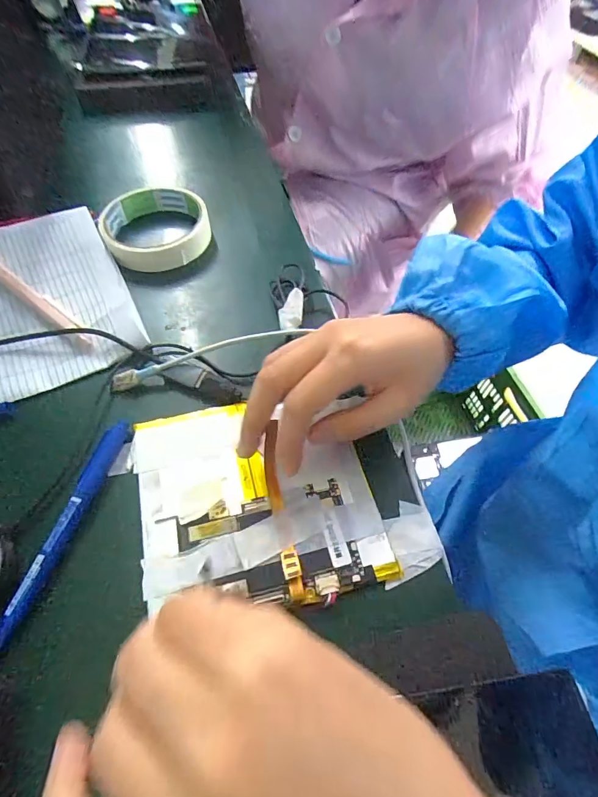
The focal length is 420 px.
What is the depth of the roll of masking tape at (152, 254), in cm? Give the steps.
Endpoints: (97, 229), (212, 229)
Real span ≈ 9.8 cm
Apparent span = 212 − 97 = 115 px
Depth = focal length × real span / apparent span = 420 × 9.8 / 115 = 35.8 cm
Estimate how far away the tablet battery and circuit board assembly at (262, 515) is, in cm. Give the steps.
Endpoints: (141, 561), (399, 563)
Real span ≈ 14.9 cm
Apparent span = √((399 − 141)² + (563 − 561)²) = 258 px
Depth = focal length × real span / apparent span = 420 × 14.9 / 258 = 24.3 cm
